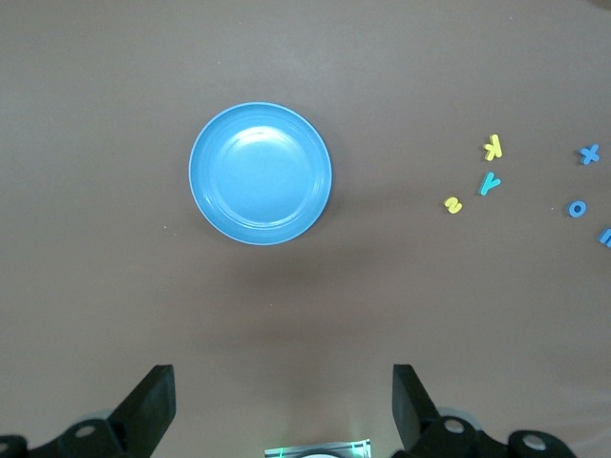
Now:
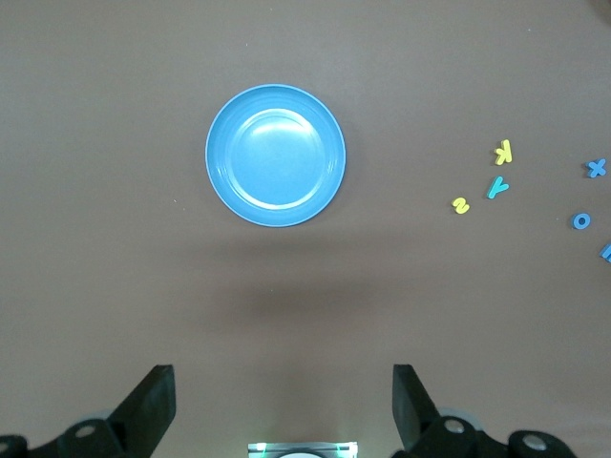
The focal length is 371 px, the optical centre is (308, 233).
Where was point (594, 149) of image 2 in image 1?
[586, 135]
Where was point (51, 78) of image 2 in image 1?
[23, 117]
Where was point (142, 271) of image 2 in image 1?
[141, 298]
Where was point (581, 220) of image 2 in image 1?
[577, 208]
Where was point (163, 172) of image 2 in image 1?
[150, 200]
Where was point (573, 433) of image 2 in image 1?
[580, 413]
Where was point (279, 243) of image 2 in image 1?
[273, 259]
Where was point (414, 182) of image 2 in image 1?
[404, 186]
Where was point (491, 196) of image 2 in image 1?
[483, 192]
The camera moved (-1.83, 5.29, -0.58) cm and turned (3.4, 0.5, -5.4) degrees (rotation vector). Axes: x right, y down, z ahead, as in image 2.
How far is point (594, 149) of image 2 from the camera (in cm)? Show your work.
Match in image 1: (586, 135)
Lens distortion: small
Without the rotation = (586, 135) rotated by (-3.4, -0.5, 5.4) degrees = (585, 185)
Disparity in y = 185 - 149 = 36 px
Pixels from centre = 185 - 233 = -48 px
Depth = (focal length * move down - pixels from centre * move ahead) / disparity = (371 * 5.29 - (-48) * (-0.58)) / 36 = (1962.59 - 27.84) / 36 = 1934.75 / 36 = 53.7 cm
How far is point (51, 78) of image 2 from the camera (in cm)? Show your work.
Match in image 1: (23, 117)
Lens distortion: small
Without the rotation = (23, 117) rotated by (-3.4, -0.5, 5.4) degrees = (34, 114)
Disparity in y = 114 - 78 = 36 px
Pixels from centre = 114 - 233 = -119 px
Depth = (focal length * move down - pixels from centre * move ahead) / disparity = (371 * 5.29 - (-119) * (-0.58)) / 36 = (1962.59 - 69.02) / 36 = 1893.57 / 36 = 52.6 cm
